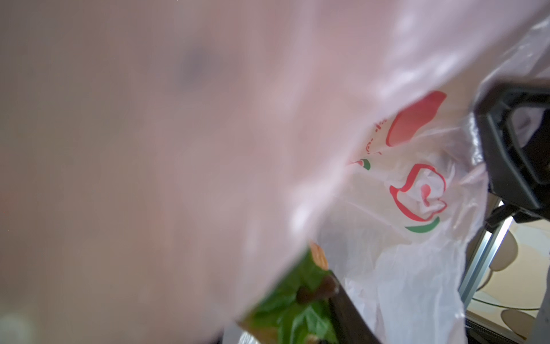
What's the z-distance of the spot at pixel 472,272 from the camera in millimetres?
487mm.
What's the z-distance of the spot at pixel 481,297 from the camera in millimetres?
514mm.
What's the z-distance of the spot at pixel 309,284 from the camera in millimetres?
68mm.
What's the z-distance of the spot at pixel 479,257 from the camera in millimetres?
472mm.
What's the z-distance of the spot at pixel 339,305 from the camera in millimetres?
69mm.
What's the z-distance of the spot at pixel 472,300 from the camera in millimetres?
523mm.
